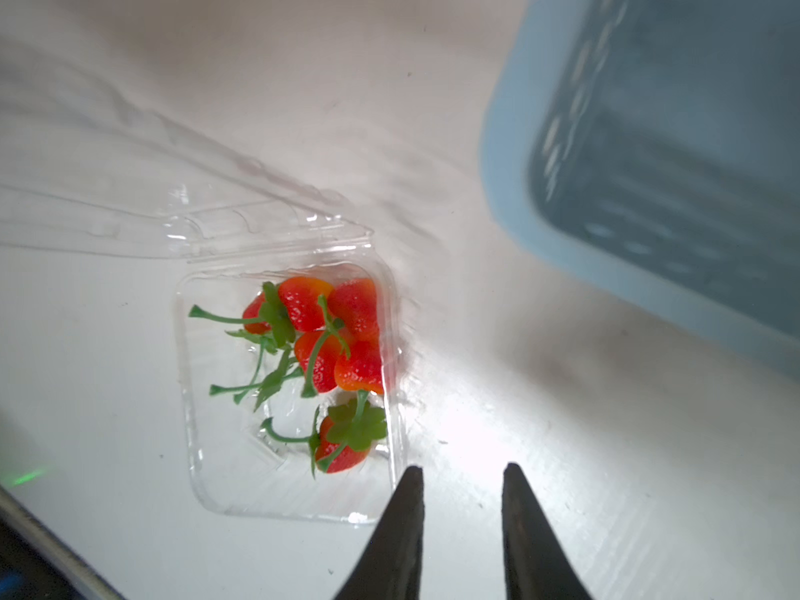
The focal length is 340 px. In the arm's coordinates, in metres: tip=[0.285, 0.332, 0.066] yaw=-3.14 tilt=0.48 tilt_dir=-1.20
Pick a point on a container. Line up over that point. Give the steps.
Container: pixel (706, 140)
Where the gripper would land: (474, 417)
Error right in the picture ≈ 0.087 m
Error up in the picture ≈ 0.106 m
Picture right, in the arm's axes = (cos(yaw), sin(yaw)) = (cos(-3.14), sin(-3.14)) = (-1.000, -0.002)
Picture up, in the arm's axes = (-sin(yaw), cos(yaw)) = (0.002, -1.000)
Move = error right × picture right + error up × picture up = 0.087 × (-1.000, -0.002) + 0.106 × (0.002, -1.000) = (-0.087, -0.106) m
Goal = tip + move = (0.285, 0.332) + (-0.087, -0.106) = (0.198, 0.226) m
Distance to move = √((-0.087)² + (-0.106)²) = 0.137 m
Already lined up (within 0.02 m)? 0.137 ≥ 0.02, so no
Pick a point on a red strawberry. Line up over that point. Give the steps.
Red strawberry: pixel (353, 301)
Where the gripper would land: (474, 417)
Error right in the picture ≈ -0.055 m
Error up in the picture ≈ 0.047 m
Picture right, in the arm's axes = (cos(yaw), sin(yaw)) = (cos(-3.14), sin(-3.14)) = (-1.000, -0.002)
Picture up, in the arm's axes = (-sin(yaw), cos(yaw)) = (0.002, -1.000)
Move = error right × picture right + error up × picture up = -0.055 × (-1.000, -0.002) + 0.047 × (0.002, -1.000) = (0.055, -0.047) m
Goal = tip + move = (0.285, 0.332) + (0.055, -0.047) = (0.340, 0.285) m
Distance to move = √(0.055² + (-0.047)²) = 0.072 m
Already lined up (within 0.02 m)? 0.072 ≥ 0.02, so no
